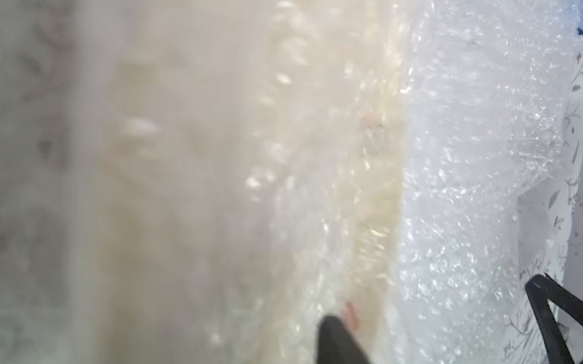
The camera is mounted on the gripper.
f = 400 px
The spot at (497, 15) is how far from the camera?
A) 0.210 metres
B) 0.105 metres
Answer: A
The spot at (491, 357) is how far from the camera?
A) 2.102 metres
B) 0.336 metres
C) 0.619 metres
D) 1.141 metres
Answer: B
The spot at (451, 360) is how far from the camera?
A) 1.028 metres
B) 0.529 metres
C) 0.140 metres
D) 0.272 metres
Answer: D
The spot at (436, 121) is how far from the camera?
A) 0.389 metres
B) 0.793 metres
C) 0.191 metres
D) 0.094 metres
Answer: C
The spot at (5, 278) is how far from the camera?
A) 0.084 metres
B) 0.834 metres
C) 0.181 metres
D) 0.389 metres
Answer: A
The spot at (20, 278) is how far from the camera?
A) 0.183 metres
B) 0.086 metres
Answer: B
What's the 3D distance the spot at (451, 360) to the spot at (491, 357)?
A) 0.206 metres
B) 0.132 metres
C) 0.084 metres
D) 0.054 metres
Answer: C
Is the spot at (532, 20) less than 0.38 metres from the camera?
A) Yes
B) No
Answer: A
